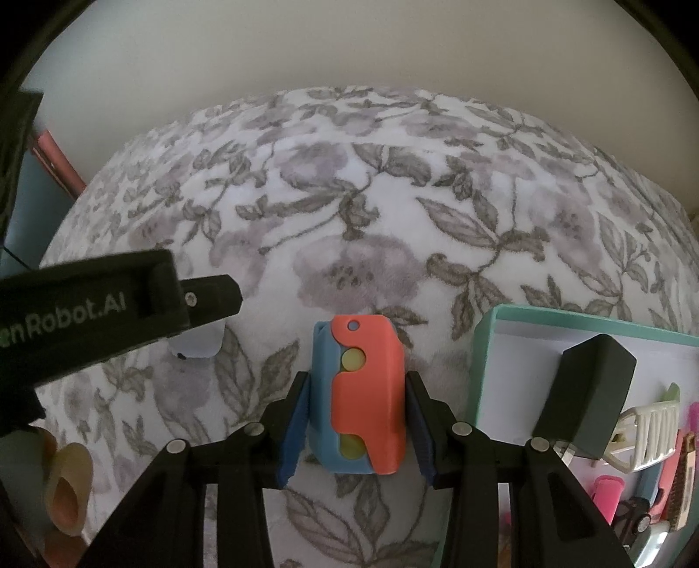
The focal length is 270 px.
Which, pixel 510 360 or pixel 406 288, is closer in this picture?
pixel 510 360

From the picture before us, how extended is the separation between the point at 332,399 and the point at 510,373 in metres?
0.088

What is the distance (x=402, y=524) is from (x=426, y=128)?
0.978 feet

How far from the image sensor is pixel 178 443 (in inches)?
2.53

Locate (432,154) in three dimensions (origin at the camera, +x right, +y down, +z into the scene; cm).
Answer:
(5.7, -11.2, 16.8)

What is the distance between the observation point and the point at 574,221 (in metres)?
0.142

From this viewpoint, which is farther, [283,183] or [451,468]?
[283,183]

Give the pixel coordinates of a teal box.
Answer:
(489,350)

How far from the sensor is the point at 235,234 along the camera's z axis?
0.178 metres

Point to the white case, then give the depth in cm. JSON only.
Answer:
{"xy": [199, 345], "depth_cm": 12.8}

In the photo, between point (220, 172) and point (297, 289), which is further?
point (220, 172)

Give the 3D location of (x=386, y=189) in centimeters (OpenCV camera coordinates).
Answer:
(2.2, -8.3, 17.5)

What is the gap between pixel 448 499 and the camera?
0.325 feet

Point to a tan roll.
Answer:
[68, 490]

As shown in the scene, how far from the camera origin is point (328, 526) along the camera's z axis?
0.100 meters

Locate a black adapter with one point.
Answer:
(586,393)

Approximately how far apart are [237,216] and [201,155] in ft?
0.529

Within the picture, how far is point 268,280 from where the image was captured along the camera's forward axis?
0.158m

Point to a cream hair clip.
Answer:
[647, 433]

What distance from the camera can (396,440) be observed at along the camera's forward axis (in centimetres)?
9.6

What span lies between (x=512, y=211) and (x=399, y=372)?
142 mm

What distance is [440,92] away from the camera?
0.798ft
